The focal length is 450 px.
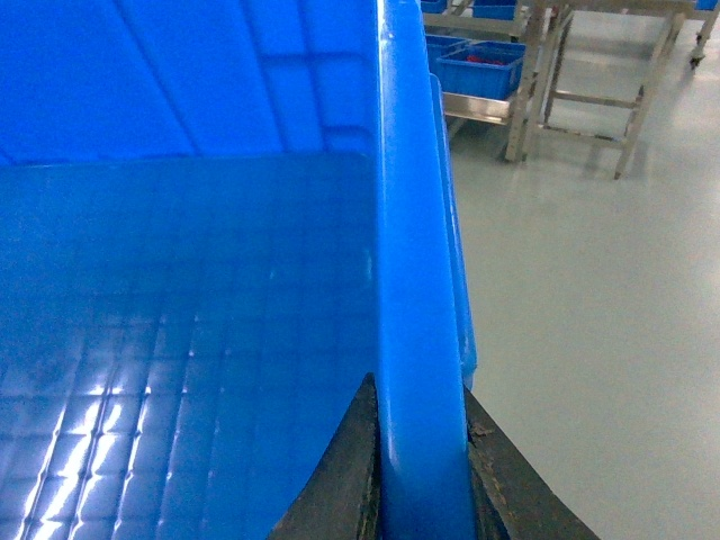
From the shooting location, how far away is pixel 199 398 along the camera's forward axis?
0.798 ft

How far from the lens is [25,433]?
0.25 m

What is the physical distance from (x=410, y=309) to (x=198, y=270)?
21.7cm

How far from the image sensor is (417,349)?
86mm

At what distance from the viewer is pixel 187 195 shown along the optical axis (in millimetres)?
294

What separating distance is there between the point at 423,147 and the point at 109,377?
232mm

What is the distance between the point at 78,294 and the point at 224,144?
13.4cm

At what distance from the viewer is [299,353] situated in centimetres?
25.3

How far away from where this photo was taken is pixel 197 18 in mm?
242

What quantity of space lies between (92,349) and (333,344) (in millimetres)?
146

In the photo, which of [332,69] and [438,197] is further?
[332,69]

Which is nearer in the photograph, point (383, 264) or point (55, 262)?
point (383, 264)

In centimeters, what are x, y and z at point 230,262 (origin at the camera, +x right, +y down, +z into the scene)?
(-8.5, -1.0, 27.9)

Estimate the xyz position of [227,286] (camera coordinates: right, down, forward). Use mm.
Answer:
(-84, 4, 273)

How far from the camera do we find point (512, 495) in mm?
68

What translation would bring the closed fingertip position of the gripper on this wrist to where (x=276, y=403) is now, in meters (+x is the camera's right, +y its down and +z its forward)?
(-0.057, 0.043, 0.139)

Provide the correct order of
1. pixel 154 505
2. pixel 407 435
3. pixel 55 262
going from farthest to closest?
1. pixel 55 262
2. pixel 154 505
3. pixel 407 435

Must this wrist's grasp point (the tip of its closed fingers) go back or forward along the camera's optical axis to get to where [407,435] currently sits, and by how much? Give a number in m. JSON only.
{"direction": "back", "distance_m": 0.024}

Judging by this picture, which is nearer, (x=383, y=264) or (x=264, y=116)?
(x=383, y=264)

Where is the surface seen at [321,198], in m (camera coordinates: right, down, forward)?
(-0.030, -0.052, 0.293)

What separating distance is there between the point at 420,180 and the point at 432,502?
6.6 centimetres

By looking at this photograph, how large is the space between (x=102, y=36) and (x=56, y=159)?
123 mm

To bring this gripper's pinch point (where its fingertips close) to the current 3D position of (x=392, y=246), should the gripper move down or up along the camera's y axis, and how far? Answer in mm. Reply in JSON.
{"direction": "up", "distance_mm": 30}

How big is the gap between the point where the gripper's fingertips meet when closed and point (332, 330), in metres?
0.16

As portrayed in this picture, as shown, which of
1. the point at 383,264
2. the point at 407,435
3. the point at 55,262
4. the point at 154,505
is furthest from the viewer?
the point at 55,262

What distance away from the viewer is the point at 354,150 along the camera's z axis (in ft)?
1.07

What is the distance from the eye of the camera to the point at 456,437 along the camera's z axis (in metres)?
0.08
